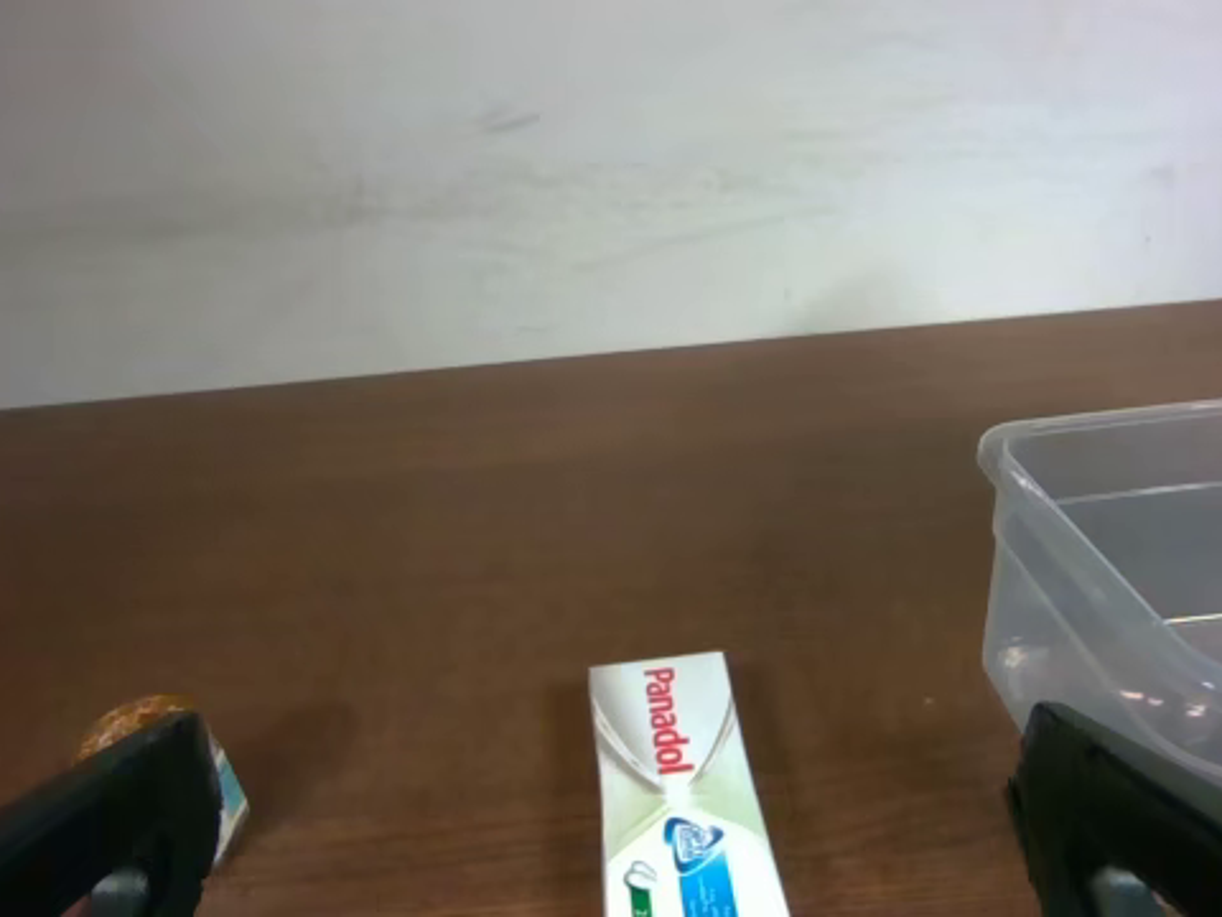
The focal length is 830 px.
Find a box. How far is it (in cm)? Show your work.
Location: (686, 836)
Endpoints: (602, 793), (752, 783)
Size in the image = sqrt((752 - 602)^2 + (793 - 783)^2) = 150 px
Actual size: about 4.6 cm
Depth = focal length * actual size / size in the image = 830 * 4.6 / 150 = 25.5 cm
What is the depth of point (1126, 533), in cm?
31.2
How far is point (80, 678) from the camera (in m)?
0.35
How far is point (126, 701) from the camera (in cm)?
34.0
